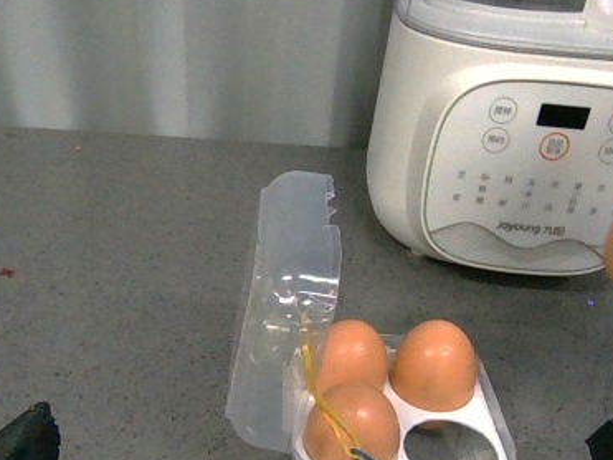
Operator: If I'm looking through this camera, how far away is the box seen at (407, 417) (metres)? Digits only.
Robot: 0.303
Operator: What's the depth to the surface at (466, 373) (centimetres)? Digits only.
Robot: 31.6
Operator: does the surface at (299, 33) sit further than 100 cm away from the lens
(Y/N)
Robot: N
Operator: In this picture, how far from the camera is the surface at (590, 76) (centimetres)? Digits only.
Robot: 41.0
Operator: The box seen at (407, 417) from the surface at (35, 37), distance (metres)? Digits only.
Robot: 0.555
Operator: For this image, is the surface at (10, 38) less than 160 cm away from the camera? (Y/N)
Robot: Y
